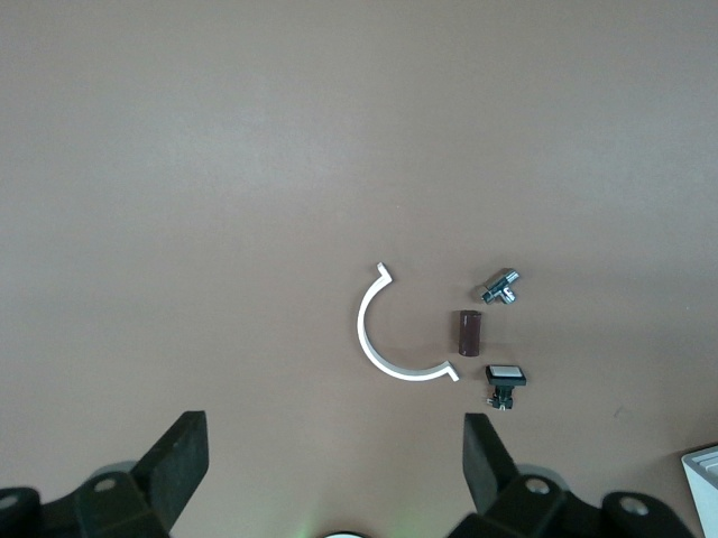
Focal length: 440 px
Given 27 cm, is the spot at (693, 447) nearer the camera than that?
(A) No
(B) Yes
A
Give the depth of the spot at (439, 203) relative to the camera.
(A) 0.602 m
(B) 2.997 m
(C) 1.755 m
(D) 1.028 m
A
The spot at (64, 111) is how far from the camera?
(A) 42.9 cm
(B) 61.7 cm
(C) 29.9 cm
B
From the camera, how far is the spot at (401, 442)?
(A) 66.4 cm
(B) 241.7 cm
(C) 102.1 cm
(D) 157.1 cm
A
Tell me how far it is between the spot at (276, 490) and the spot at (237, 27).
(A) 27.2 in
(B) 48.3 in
A
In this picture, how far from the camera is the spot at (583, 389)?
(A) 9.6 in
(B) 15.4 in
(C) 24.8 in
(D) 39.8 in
C
